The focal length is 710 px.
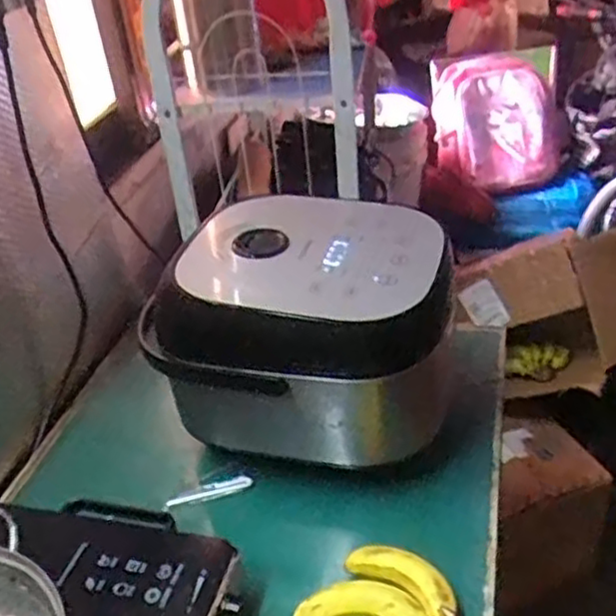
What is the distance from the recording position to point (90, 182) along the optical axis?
3.375 ft

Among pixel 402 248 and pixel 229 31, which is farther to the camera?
pixel 229 31

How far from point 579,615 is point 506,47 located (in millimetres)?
1885

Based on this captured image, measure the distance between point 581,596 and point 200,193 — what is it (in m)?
1.198

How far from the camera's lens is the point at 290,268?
0.774 metres

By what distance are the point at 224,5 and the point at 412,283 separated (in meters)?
0.656

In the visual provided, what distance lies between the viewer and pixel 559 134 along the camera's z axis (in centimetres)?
221.1

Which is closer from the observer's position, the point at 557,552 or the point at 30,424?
the point at 30,424

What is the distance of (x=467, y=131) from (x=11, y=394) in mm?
1724

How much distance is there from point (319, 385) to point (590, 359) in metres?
1.173

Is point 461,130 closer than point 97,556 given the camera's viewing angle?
No

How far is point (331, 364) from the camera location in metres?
0.727

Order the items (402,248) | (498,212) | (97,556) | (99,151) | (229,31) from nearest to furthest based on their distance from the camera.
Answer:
(97,556), (402,248), (229,31), (99,151), (498,212)

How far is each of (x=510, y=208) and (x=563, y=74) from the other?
68.9 cm

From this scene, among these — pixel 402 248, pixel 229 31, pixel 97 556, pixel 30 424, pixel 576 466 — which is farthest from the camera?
pixel 576 466

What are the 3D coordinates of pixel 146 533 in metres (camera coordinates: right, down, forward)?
(-0.166, 0.232, 0.725)

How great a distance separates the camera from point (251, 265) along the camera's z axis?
2.546 ft

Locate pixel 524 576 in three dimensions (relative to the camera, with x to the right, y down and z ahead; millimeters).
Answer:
(481, 597, 1562)

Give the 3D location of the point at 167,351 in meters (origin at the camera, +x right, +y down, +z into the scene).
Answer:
(-0.158, 0.049, 0.796)

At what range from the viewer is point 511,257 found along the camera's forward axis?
161.8cm

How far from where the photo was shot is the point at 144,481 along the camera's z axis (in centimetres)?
95.7

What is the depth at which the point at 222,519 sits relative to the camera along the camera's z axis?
84.1 centimetres

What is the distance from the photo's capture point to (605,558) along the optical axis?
5.035 feet
